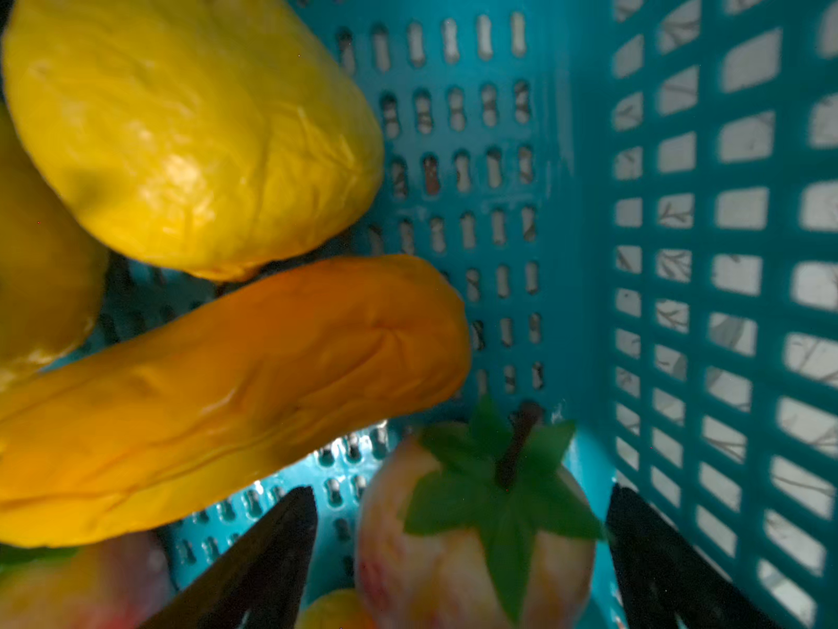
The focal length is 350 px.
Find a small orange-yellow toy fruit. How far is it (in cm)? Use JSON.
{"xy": [133, 435], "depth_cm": 6.8}
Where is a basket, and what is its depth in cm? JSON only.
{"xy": [685, 188], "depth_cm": 7.1}
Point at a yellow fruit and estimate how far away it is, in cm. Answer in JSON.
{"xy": [200, 129], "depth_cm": 5.3}
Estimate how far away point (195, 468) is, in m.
0.073
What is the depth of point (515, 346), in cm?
11.2
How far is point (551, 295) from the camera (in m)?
0.108
